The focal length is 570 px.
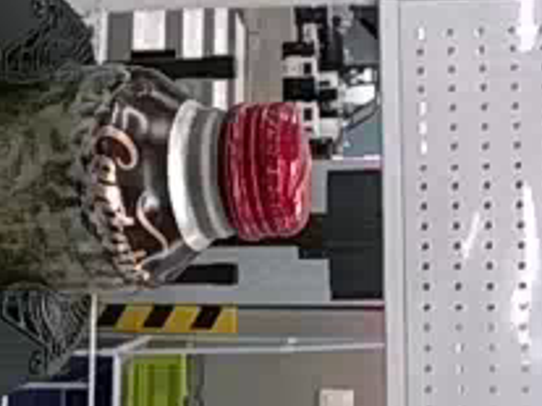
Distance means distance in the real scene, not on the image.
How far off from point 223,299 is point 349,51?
7.702m

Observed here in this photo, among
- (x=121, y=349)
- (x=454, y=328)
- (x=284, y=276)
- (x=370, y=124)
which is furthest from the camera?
(x=370, y=124)

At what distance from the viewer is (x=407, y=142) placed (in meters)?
0.458

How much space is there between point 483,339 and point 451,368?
34mm

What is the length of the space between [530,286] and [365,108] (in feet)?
28.957

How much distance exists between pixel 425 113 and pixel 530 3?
0.126 meters

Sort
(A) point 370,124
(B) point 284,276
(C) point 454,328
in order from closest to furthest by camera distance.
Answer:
(C) point 454,328
(B) point 284,276
(A) point 370,124

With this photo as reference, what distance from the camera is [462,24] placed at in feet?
1.502

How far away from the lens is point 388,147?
0.459 m

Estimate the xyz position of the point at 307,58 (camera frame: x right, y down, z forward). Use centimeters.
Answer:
(60.2, -234.9, 914.2)

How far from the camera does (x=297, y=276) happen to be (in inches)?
82.14

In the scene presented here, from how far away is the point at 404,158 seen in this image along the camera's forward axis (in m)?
0.458

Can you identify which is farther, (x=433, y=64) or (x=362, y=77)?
(x=362, y=77)

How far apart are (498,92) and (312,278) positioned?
1.667 meters

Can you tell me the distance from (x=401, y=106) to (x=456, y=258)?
0.428 feet

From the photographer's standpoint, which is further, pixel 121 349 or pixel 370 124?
pixel 370 124

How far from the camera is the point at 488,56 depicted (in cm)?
45.3

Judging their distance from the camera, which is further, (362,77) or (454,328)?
(362,77)

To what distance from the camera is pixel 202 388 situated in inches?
77.66

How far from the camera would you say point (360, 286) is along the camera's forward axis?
142.2 centimetres

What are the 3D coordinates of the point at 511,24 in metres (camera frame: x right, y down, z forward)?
(0.198, -0.146, 0.452)

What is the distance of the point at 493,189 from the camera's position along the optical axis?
17.65 inches

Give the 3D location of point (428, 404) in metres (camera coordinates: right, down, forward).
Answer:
(0.124, 0.159, 0.448)
